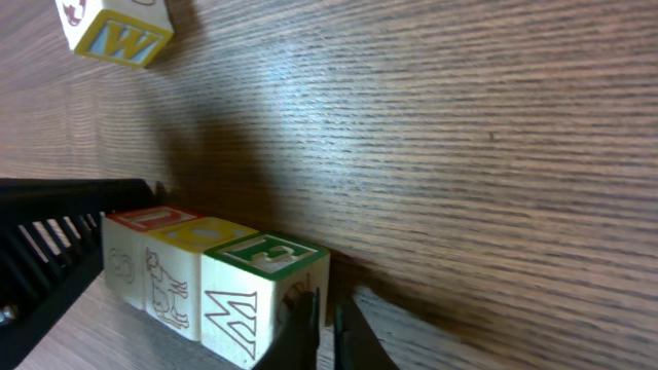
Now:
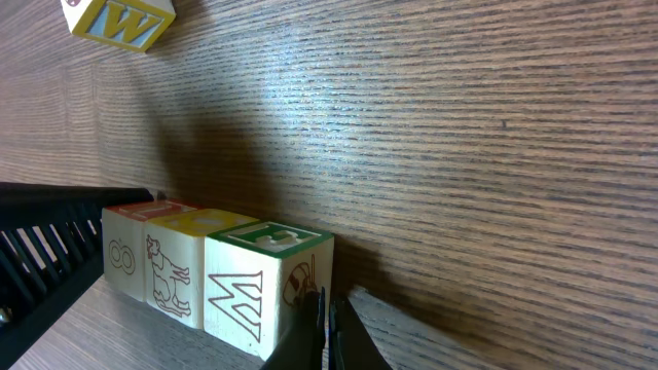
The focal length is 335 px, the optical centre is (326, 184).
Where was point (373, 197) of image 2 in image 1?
[367, 208]
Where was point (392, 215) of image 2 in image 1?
[386, 225]
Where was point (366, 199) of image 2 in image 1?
[360, 210]
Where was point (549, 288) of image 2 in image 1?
[539, 295]
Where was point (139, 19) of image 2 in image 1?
[138, 36]
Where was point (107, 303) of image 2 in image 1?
[109, 314]
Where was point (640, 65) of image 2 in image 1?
[617, 79]
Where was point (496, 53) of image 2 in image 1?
[482, 68]
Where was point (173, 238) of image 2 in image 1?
[171, 253]
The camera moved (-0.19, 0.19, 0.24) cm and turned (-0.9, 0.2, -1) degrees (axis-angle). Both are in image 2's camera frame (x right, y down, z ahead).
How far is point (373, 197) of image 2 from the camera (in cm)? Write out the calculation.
Same point in image 1: (367, 208)
Lens distortion: small
Without the rotation = (367, 208) rotated by (0.9, -0.2, 1) degrees = (365, 203)
Parallax in x = 365 - 373 = -8 px, too small to triangulate
Depth ≈ 9.9 cm
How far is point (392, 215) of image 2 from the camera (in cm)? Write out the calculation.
Same point in image 1: (386, 225)
Lens distortion: small
Without the rotation = (386, 225) rotated by (0.9, -0.2, 1) degrees = (384, 221)
Parallax in x = 384 - 392 = -8 px, too small to triangulate
Depth ≈ 9.6 cm
